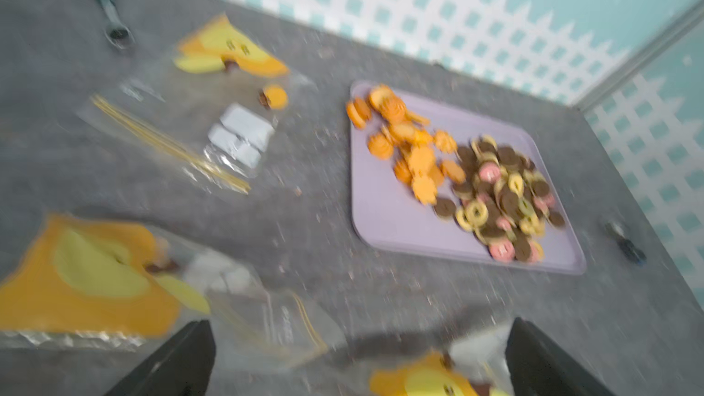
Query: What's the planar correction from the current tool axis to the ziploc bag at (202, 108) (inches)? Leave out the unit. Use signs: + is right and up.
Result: -7.6, -1.1
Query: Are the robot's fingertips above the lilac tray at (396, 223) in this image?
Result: no
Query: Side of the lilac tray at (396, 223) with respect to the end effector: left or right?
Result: right
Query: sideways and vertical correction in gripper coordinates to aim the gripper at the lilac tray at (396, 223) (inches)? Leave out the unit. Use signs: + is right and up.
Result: 2.1, -6.1
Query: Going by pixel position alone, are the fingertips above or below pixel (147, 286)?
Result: below
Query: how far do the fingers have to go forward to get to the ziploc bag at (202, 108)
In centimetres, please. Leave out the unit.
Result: 31.6
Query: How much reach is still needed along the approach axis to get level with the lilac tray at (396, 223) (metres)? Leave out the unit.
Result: 0.262
